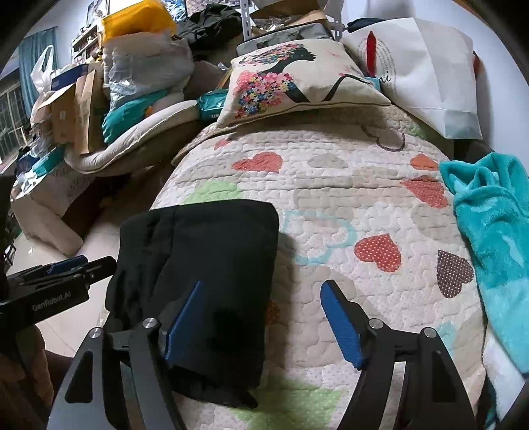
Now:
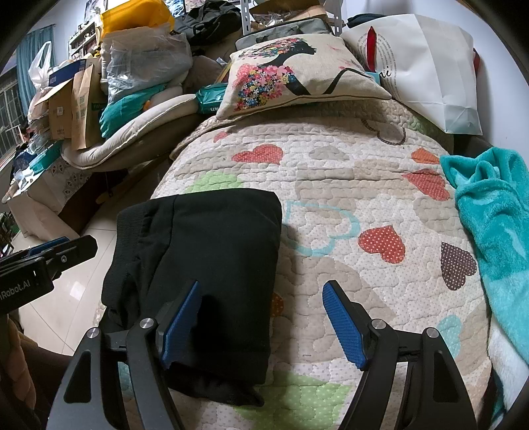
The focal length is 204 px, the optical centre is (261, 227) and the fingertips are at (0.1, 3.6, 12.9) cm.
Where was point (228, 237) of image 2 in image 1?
[226, 249]
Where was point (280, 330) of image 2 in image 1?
[276, 337]
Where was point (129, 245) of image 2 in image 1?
[131, 254]
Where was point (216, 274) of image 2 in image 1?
[214, 284]
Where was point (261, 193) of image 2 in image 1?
[258, 204]
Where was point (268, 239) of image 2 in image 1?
[264, 250]
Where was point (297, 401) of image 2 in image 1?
[290, 404]
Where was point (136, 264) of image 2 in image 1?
[138, 273]
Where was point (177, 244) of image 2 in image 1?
[177, 254]
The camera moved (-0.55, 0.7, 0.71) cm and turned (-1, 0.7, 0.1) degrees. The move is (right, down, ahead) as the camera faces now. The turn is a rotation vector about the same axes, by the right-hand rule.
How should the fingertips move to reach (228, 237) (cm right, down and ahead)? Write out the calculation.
Match in image 1: (226, 249)
Lens distortion: small
Without the rotation = (226, 249) rotated by (1, -0.7, -0.1) degrees = (224, 246)
Parallax in y = 246 − 237 = 9 px, too small to triangulate
Depth ≈ 16.3 cm
Right of the camera = (x − centre x) × depth ÷ focal length = (228 − 261) × 16.3 ÷ 204 = -2.6 cm
Down from the camera = (y − centre y) × depth ÷ focal length = (237 − 227) × 16.3 ÷ 204 = 0.8 cm
Offset = (right, down, depth) − fingertips = (-2.6, 0.8, 16.3) − (0.1, 3.6, 12.9) = (-2.7, -2.8, 3.4) cm
Between the fingers? no
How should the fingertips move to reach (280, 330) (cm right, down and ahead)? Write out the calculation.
Match in image 1: (276, 337)
Lens distortion: too large to triangulate
Depth ≈ 16.6 cm
Right of the camera ≈ 1.7 cm
Down from the camera ≈ 9.2 cm
Offset = (right, down, depth) − fingertips = (1.7, 9.2, 16.6) − (0.1, 3.6, 12.9) = (1.6, 5.6, 3.7) cm
Between the fingers? no
